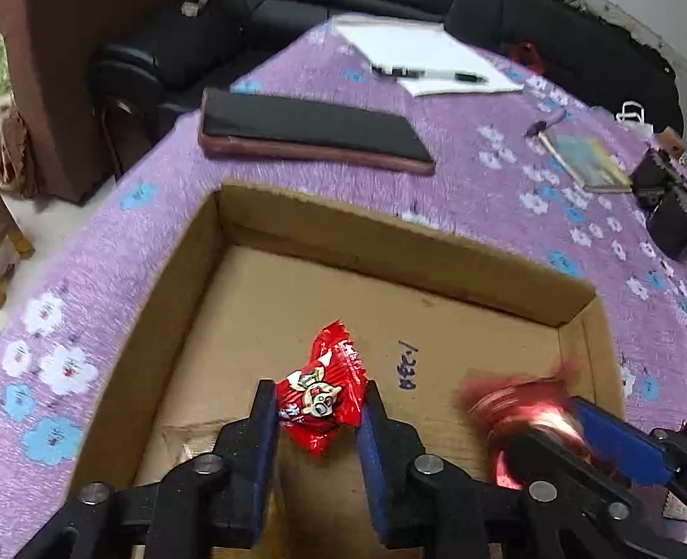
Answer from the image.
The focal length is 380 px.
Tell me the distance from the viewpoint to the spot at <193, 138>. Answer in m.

Approximately 0.222 meters

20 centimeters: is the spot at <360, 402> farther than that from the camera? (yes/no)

No

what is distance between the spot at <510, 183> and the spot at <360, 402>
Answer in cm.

Approximately 23.4 centimeters

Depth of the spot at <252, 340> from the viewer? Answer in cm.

Approximately 15.9 centimeters

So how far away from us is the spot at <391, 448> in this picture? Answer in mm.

Approximately 86 millimeters

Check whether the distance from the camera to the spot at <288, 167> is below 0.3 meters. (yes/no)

Yes

